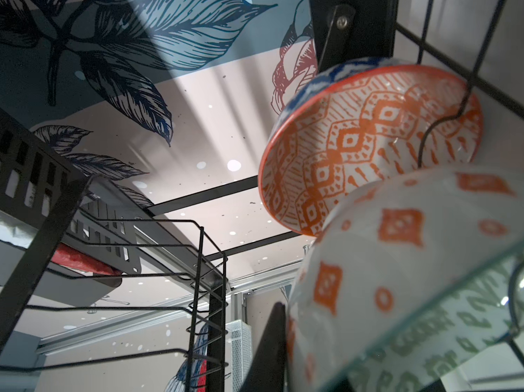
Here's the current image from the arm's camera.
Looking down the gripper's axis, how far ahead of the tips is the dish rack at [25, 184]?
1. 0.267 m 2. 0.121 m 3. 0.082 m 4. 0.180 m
2
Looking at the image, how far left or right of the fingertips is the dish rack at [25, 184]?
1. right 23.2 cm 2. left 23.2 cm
2
